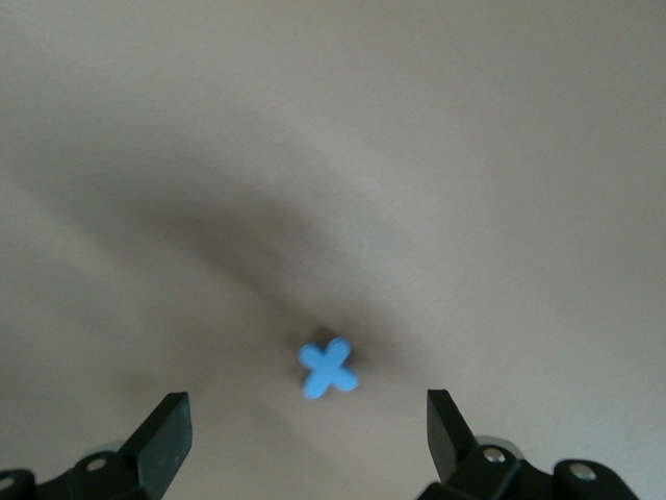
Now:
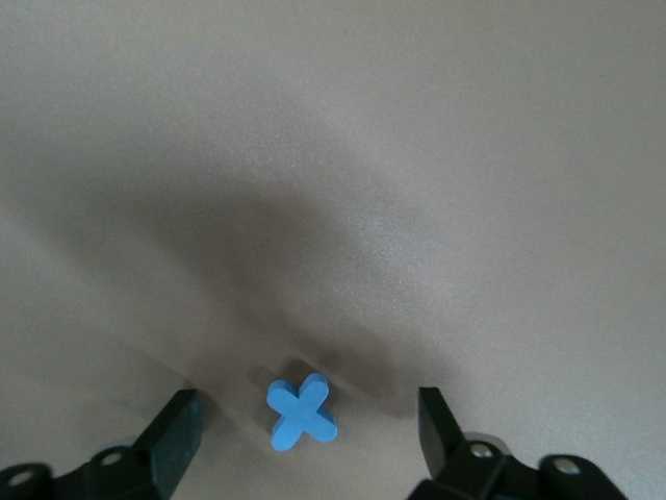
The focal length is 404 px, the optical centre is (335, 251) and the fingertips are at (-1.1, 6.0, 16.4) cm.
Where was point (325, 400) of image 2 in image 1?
[347, 358]
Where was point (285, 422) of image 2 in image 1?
[315, 376]
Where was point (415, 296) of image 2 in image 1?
[406, 290]
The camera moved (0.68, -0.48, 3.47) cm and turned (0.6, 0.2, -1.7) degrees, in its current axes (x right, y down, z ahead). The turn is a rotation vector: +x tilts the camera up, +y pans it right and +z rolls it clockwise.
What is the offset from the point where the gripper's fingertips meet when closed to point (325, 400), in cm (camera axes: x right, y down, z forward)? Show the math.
Same point in image 1: (347, 358)
Lens distortion: small
Without the rotation = (347, 358) rotated by (-0.6, -0.2, 1.7) degrees = (342, 363)
Shift in y = 363 - 400 = -37 px
Pixels from centre = 363 - 251 = 112 px
Depth = (focal length * move down - pixels from centre * move ahead) / shift = (404 * (-0.48) - 112 * 3.47) / (-37) = (-193.92 - 388.64) / (-37) = -582.56 / (-37) = 15.7 cm
Right of the camera = (x - centre x) * depth / focal length = (325 - 335) * 15.7 / 404 = -0.4 cm
Down from the camera = (y - centre y) * depth / focal length = (400 - 251) * 15.7 / 404 = 5.8 cm
Offset = (right, down, depth) - fingertips = (-0.4, 5.8, 15.7) - (-1.1, 6.0, 16.4) = (0.7, -0.2, -0.7) cm
Is that point where the fingertips would close? yes
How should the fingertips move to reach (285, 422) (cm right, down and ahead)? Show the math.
Same point in image 1: (315, 376)
Lens distortion: small
Without the rotation = (315, 376) rotated by (-0.6, -0.2, 1.7) degrees = (310, 380)
Shift in y = 380 - 422 = -42 px
Pixels from centre = 380 - 251 = 129 px
Depth = (focal length * move down - pixels from centre * move ahead) / shift = (404 * (-0.48) - 129 * 3.47) / (-42) = (-193.92 - 447.63) / (-42) = -641.55 / (-42) = 15.3 cm
Right of the camera = (x - centre x) * depth / focal length = (285 - 335) * 15.3 / 404 = -1.9 cm
Down from the camera = (y - centre y) * depth / focal length = (422 - 251) * 15.3 / 404 = 6.5 cm
Offset = (right, down, depth) - fingertips = (-1.9, 6.5, 15.3) - (-1.1, 6.0, 16.4) = (-0.8, 0.5, -1.1) cm
Is that point where the fingertips would close? yes
